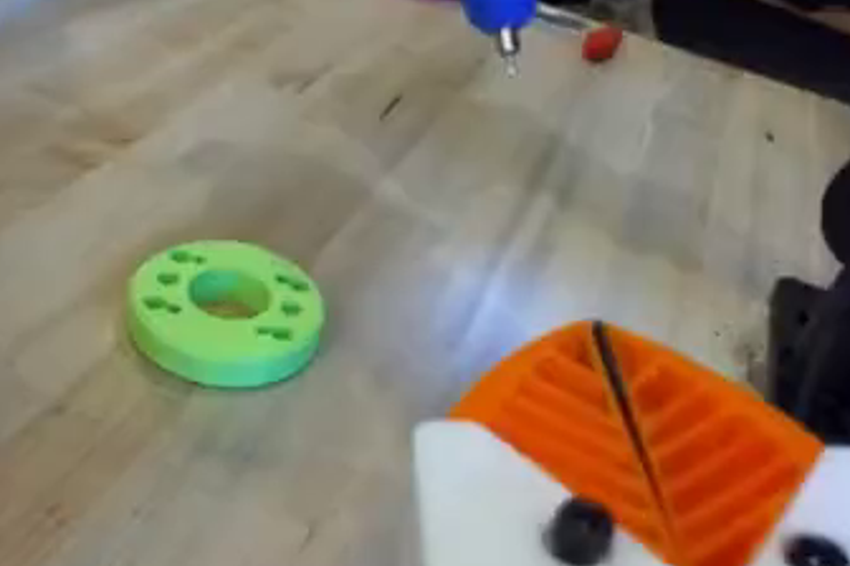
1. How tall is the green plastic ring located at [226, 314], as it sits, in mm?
About 20 mm
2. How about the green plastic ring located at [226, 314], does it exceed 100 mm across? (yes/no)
No
